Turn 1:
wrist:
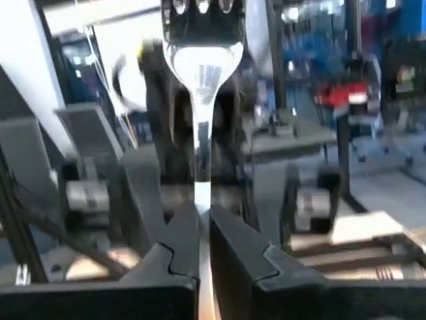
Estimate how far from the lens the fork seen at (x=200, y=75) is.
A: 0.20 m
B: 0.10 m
B
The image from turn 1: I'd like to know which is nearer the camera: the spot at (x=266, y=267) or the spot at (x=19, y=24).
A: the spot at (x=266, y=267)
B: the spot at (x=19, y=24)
A
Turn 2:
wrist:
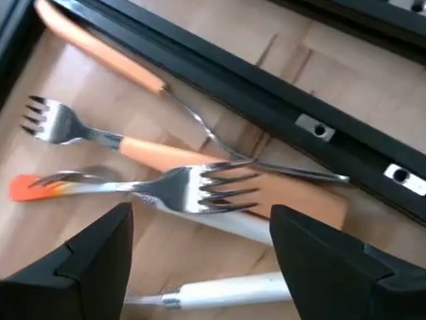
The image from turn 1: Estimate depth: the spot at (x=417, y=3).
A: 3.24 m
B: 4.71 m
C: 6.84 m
A
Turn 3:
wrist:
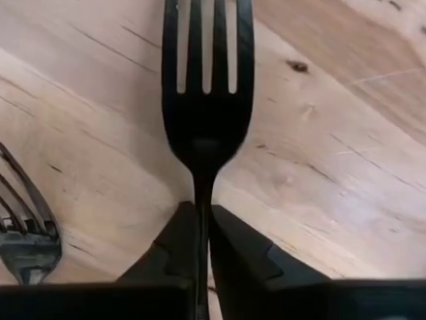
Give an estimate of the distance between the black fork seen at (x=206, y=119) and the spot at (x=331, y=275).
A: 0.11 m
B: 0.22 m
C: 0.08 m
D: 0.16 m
C
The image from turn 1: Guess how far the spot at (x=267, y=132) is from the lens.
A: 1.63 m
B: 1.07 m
B
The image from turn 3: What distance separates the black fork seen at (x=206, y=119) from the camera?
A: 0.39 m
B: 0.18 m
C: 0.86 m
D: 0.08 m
D
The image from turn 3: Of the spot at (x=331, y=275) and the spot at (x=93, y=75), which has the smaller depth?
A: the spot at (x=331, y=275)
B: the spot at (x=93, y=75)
B
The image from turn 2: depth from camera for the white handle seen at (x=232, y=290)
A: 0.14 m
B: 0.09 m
A
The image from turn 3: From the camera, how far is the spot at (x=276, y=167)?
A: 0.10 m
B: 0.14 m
A
